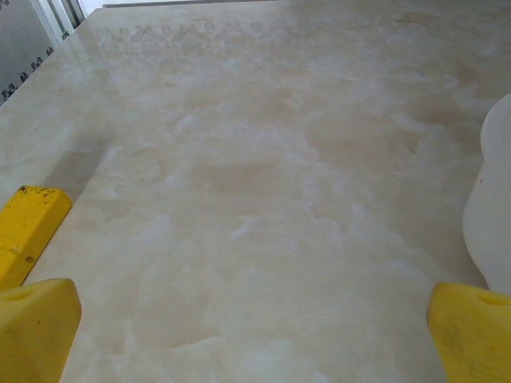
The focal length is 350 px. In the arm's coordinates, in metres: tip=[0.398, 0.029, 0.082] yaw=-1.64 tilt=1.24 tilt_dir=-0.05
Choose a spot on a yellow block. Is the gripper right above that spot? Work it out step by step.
Yellow block: pixel (3, 257)
Where the gripper would land: (261, 375)
Error right in the image ≈ -0.129 m
Error up in the image ≈ 0.050 m
Image right, in the arm's axes = (cos(yaw), sin(yaw)) = (cos(-1.64), sin(-1.64)) = (-0.069, -0.998)
Image up, in the arm's axes = (-sin(yaw), cos(yaw)) = (0.998, -0.069)
Move = error right · image right + error up · image up = -0.129 · (-0.069, -0.998) + 0.050 · (0.998, -0.069) = (0.059, 0.125) m
Target = tip + move = (0.398, 0.029) + (0.059, 0.125) = (0.457, 0.154) m
Length of the move = √(0.059² + 0.125²) = 0.138 m
Lined up (within 0.02 m)? 0.138 ≥ 0.02, so no
